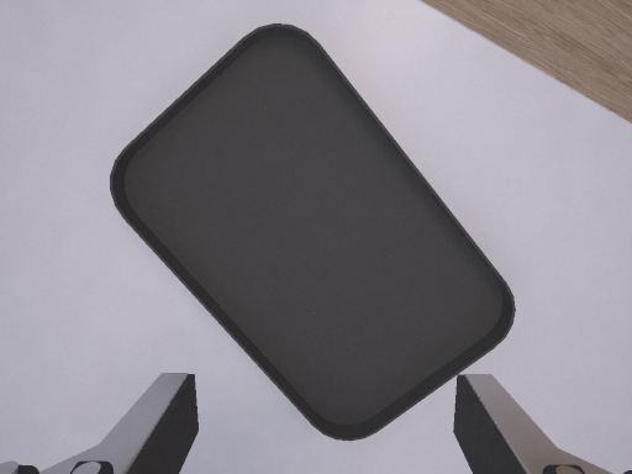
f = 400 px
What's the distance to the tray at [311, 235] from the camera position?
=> The depth of the tray at [311, 235] is 29.1 centimeters.
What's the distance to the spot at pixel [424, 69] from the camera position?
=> The depth of the spot at pixel [424, 69] is 27.2 centimeters.
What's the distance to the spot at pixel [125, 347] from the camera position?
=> The depth of the spot at pixel [125, 347] is 31.3 centimeters.
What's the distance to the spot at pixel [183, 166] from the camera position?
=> The depth of the spot at pixel [183, 166] is 28.4 centimeters.
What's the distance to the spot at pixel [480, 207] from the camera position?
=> The depth of the spot at pixel [480, 207] is 28.8 centimeters.
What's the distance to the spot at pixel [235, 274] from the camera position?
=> The depth of the spot at pixel [235, 274] is 29.8 centimeters.
